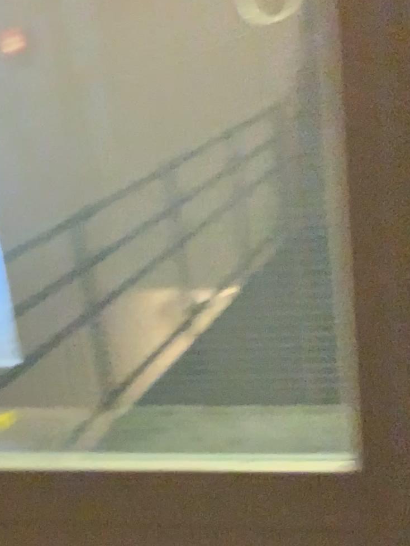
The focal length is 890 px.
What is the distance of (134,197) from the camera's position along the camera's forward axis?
3.25 ft

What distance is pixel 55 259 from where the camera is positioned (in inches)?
40.7

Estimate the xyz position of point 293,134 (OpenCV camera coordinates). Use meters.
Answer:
(0.09, -0.14, 0.94)

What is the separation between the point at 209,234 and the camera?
99 cm

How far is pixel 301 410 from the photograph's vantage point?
103 cm

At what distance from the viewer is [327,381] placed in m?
1.02

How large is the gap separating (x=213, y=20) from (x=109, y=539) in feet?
2.11

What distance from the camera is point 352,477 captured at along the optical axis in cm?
103

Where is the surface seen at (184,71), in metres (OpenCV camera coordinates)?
(-0.02, -0.21, 0.94)

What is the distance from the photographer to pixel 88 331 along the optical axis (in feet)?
3.46

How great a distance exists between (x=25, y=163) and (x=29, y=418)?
1.07ft

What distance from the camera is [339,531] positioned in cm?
105

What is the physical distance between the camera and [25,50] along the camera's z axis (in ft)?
3.18

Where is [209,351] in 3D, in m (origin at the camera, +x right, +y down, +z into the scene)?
(0.01, 0.09, 1.03)

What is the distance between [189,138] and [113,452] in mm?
401
